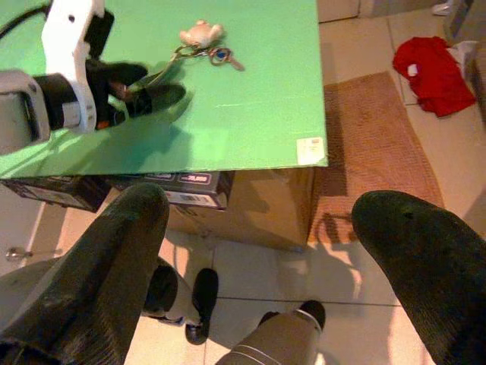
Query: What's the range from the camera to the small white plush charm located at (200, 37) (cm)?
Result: The camera is separated from the small white plush charm located at (200, 37) by 35.8 cm.
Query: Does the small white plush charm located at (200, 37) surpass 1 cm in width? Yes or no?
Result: Yes
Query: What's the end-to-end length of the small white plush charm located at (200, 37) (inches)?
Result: Tip to tip, the small white plush charm located at (200, 37) measures about 1.7 in.
